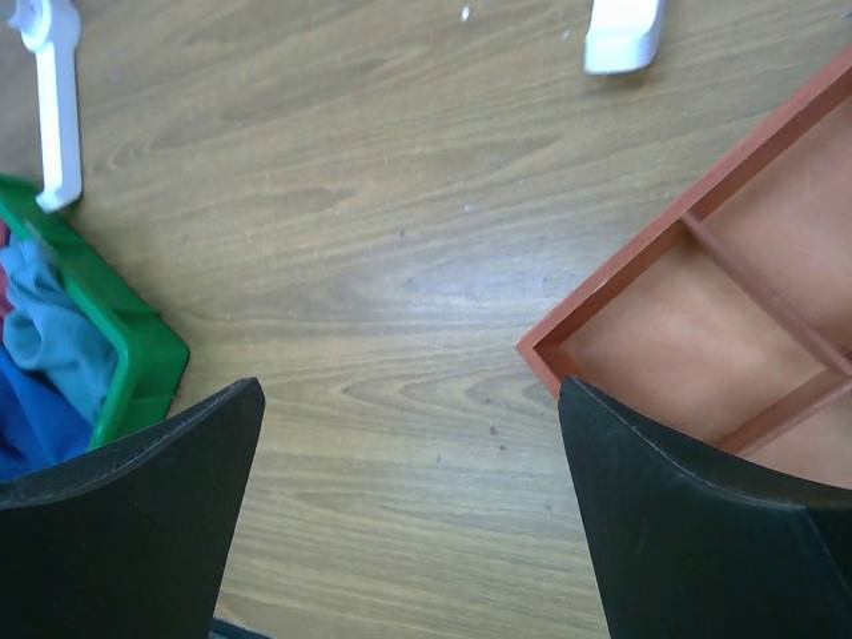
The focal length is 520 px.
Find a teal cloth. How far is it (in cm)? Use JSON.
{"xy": [51, 340], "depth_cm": 37.9}
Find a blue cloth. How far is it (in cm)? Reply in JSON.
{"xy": [43, 431], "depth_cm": 39.4}
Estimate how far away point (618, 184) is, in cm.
26.1
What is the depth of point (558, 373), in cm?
23.5
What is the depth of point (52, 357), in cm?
38.0
